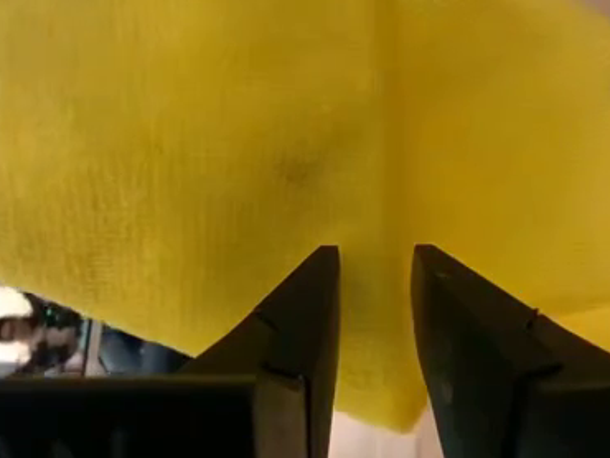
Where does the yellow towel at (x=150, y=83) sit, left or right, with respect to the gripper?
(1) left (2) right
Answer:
1
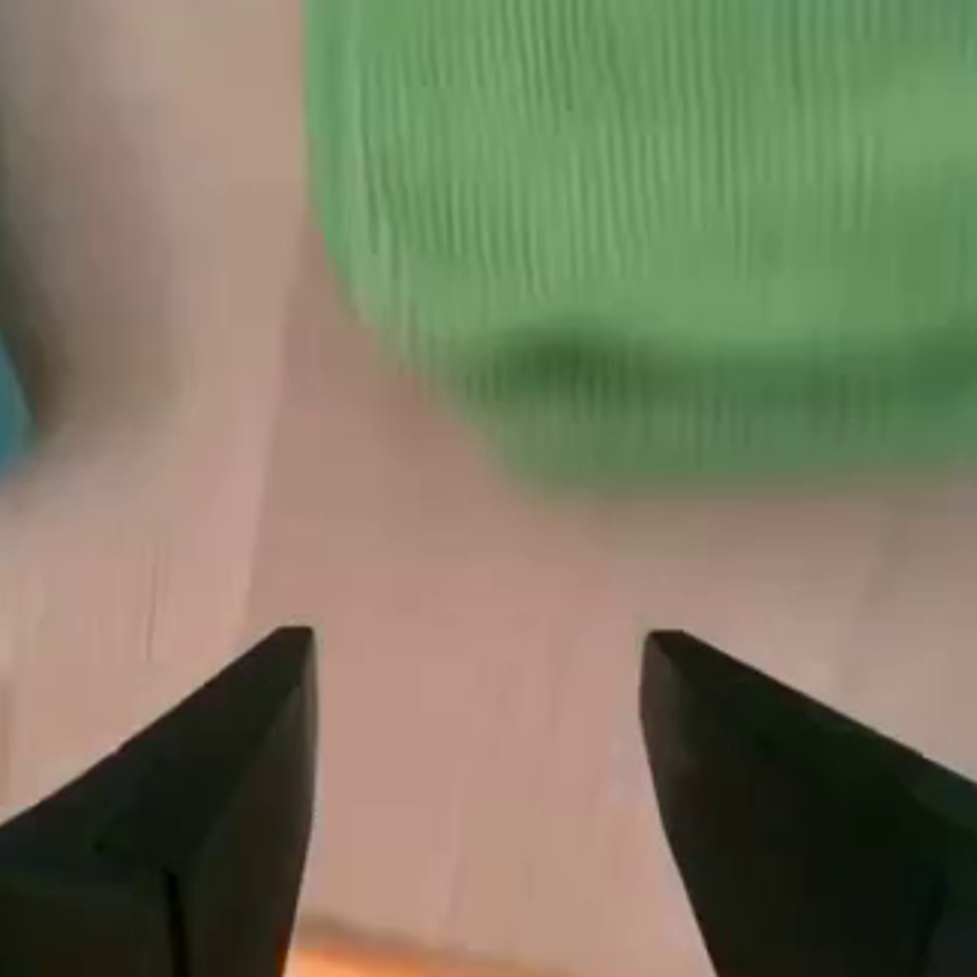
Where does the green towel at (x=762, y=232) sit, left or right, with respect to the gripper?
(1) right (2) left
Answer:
1
